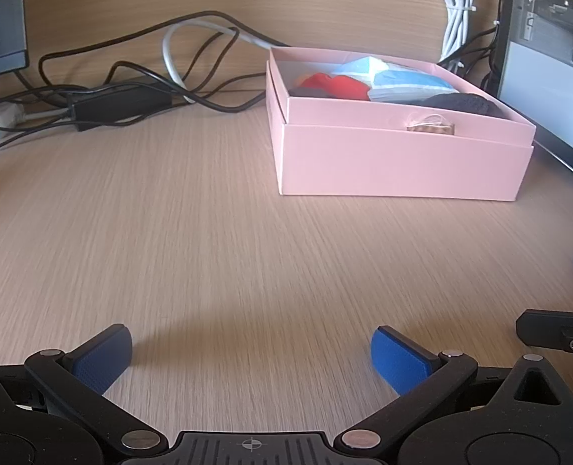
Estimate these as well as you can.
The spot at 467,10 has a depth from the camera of 39.6 centimetres.
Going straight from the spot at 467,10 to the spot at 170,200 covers 45.3 centimetres.
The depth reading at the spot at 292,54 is 37.0 centimetres.
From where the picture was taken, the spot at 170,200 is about 24.2 centimetres away.
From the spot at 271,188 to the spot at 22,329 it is 18.2 centimetres.
